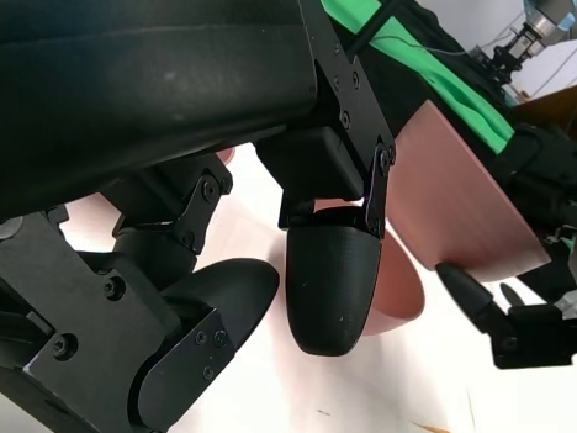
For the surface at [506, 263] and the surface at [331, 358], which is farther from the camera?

surface at [331, 358]

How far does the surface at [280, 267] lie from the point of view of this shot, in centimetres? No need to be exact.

38

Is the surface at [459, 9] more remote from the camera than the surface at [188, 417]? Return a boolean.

True

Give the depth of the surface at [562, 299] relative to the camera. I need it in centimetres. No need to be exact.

105

